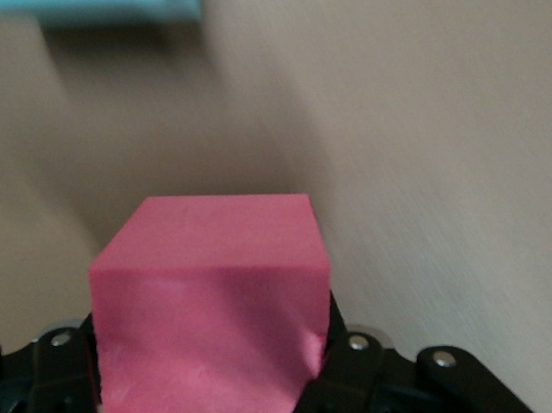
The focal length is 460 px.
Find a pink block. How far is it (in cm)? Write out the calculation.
Location: (209, 286)
Endpoints: (93, 305), (328, 305)
Apparent size = 328 - 93 = 235 px
Real size ≈ 5.8 cm
Depth = focal length * real size / apparent size = 460 * 5.8 / 235 = 11.4 cm
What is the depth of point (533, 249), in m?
0.174
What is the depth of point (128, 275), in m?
0.111
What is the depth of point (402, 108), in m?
0.168
